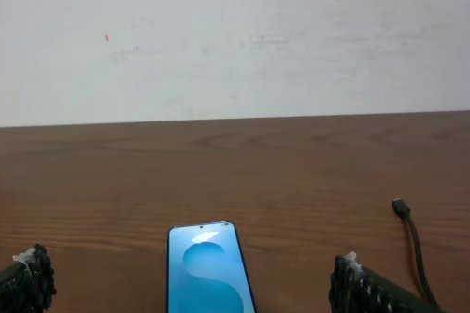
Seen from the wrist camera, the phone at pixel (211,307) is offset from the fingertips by 0.015 meters to the right.
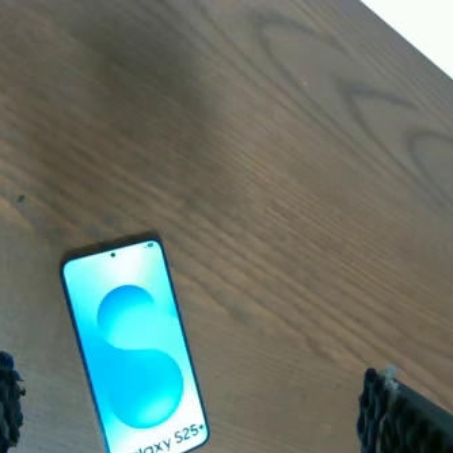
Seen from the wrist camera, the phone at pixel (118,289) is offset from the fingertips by 0.051 meters to the left.
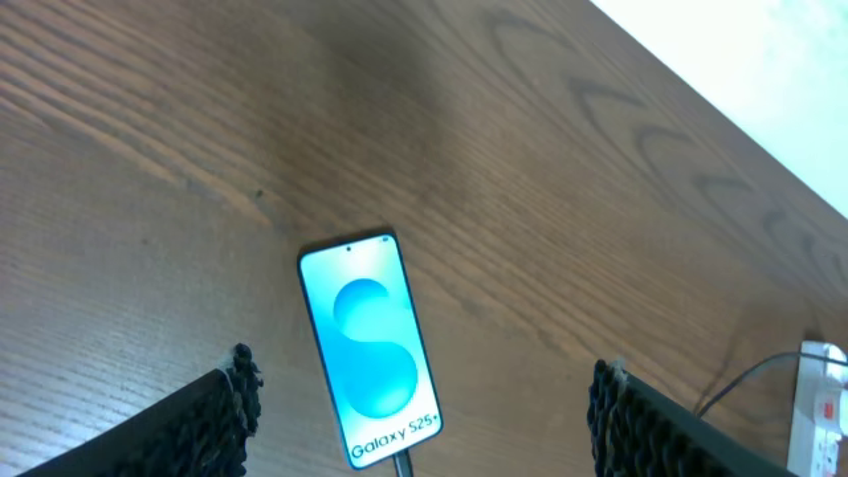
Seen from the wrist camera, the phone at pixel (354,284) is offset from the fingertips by 0.051 meters to the left.
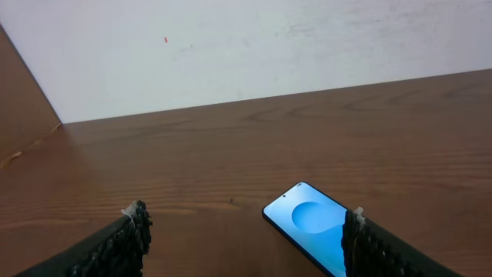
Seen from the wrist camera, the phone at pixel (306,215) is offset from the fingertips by 0.066 meters to the right.
